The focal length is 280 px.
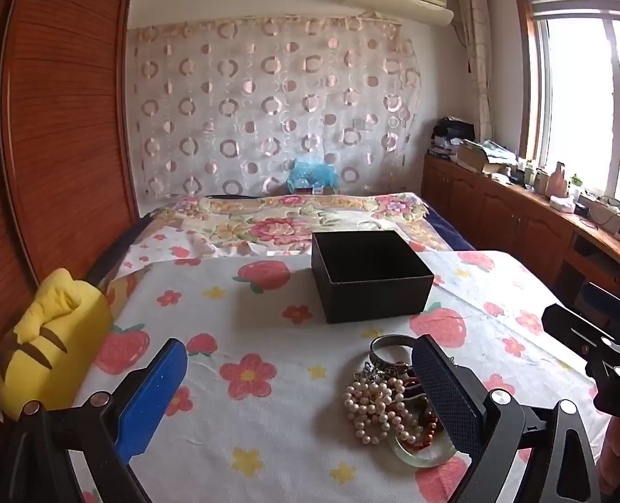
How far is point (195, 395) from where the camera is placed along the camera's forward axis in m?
0.217

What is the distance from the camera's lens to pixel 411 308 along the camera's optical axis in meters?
0.320

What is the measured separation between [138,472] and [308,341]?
0.216 meters

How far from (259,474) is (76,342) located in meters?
0.471

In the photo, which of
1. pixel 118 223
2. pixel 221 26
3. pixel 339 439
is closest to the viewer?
pixel 339 439

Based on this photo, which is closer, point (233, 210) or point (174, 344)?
point (174, 344)

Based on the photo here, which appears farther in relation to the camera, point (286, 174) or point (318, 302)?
point (286, 174)

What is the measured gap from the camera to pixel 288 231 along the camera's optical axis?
119.6 cm

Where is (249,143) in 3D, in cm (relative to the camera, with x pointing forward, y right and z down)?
(196.4, -44.5, -81.6)

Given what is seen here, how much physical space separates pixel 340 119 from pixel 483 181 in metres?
1.138

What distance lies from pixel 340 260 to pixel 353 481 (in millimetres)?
296

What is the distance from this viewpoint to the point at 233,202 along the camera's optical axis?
143.7 cm

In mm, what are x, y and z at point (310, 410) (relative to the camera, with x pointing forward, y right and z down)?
(214, 1, 136)

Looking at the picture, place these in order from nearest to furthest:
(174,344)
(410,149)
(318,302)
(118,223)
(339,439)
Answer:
(174,344) → (339,439) → (318,302) → (118,223) → (410,149)

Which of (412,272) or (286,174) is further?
(286,174)

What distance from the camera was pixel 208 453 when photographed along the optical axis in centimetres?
16.8

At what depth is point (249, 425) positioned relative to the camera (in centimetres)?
19.7

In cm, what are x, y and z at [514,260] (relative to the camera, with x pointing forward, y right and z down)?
(45.7, 41.4, 1.4)

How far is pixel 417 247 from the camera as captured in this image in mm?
923

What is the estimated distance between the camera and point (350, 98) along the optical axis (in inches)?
74.64

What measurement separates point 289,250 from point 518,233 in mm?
1259

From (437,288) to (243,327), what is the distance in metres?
0.273

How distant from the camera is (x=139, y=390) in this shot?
6.5 cm
